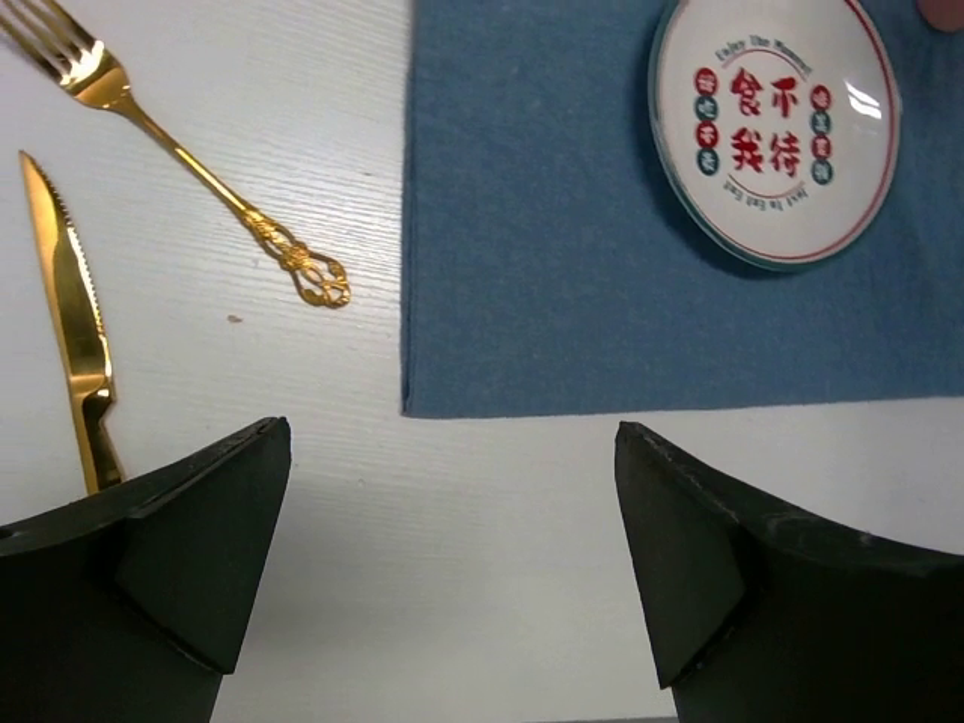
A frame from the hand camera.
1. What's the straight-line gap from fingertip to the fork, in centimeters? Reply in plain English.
Close to 26.5 cm.
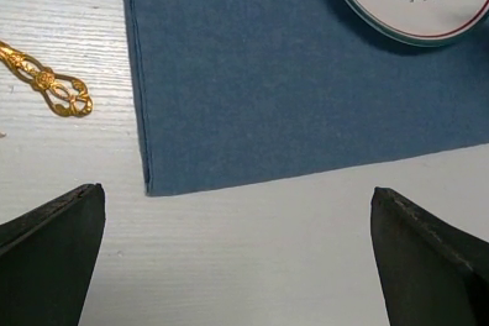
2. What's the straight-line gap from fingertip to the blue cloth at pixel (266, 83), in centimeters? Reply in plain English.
Close to 22.0 cm.
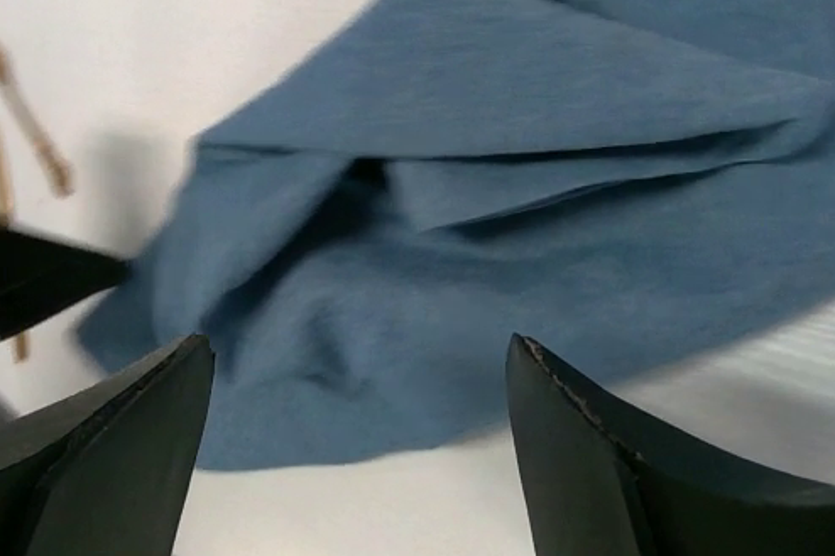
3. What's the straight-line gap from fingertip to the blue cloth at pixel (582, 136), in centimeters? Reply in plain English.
Close to 9.6 cm.
